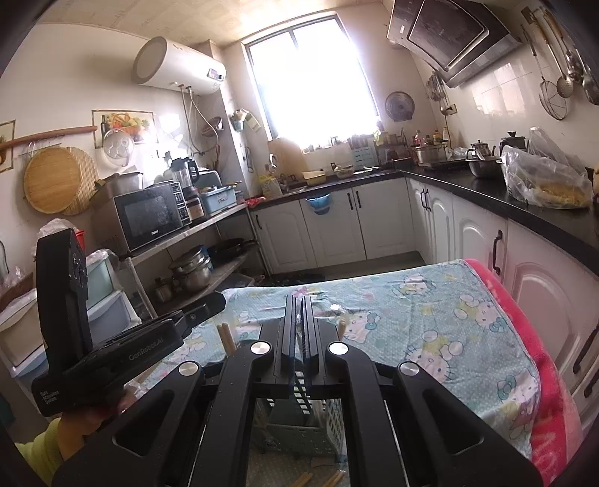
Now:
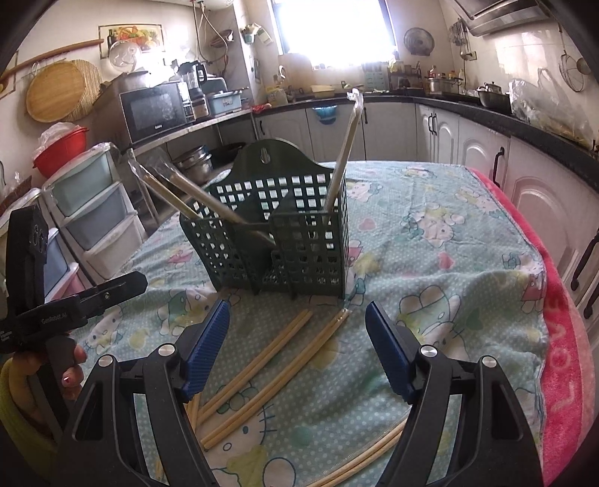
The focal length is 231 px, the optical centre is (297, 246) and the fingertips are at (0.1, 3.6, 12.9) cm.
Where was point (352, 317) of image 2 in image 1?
[347, 476]
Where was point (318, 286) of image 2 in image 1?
[316, 453]
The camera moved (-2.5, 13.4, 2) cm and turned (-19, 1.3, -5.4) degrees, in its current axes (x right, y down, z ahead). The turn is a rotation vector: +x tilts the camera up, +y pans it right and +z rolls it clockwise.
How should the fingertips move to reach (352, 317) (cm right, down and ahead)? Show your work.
Same point in image 1: (347, 476)
Lens distortion: too large to triangulate
Depth by eye ~ 22.1 cm
Right of the camera ~ 5.6 cm
Down from the camera ~ 7.2 cm
From the fingertips = (right, down, depth) - fingertips = (5.6, 7.2, 22.1) - (0.1, 3.6, 12.9) = (5.5, 3.6, 9.2) cm
If I closed now, would that point be between the fingertips? no
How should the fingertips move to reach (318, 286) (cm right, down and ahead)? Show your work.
Same point in image 1: (316, 453)
Lens distortion: too large to triangulate
Depth by eye ~ 24.6 cm
Right of the camera = (x - centre x) * depth / focal length = (318 - 297) * 24.6 / 231 = 2.2 cm
Down from the camera = (y - centre y) * depth / focal length = (286 - 246) * 24.6 / 231 = 4.3 cm
From the fingertips = (right, down, depth) - fingertips = (2.2, 4.3, 24.6) - (0.1, 3.6, 12.9) = (2.1, 0.7, 11.7) cm
If I closed now, would that point be between the fingertips? no
